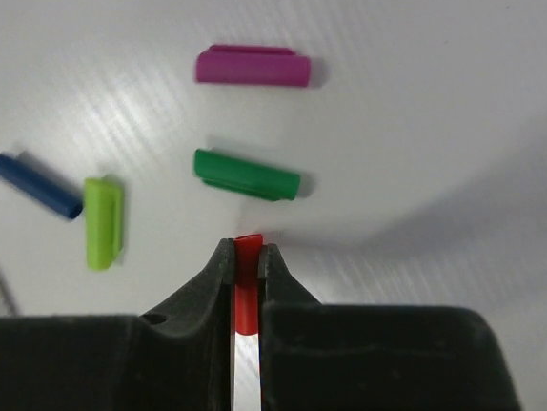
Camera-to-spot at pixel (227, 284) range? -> It's about 4.1 inches away.
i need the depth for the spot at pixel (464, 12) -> It's about 4.9 inches away.
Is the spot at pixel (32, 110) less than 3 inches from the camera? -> nope
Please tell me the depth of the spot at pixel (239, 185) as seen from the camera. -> 5.7 inches or so.
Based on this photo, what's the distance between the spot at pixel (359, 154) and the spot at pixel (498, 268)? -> About 2.7 inches.
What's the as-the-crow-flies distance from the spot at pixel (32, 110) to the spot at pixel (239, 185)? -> Just about 4.0 inches.
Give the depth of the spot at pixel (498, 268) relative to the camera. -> Somewhere near 5.6 inches.
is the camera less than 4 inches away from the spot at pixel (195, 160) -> nope
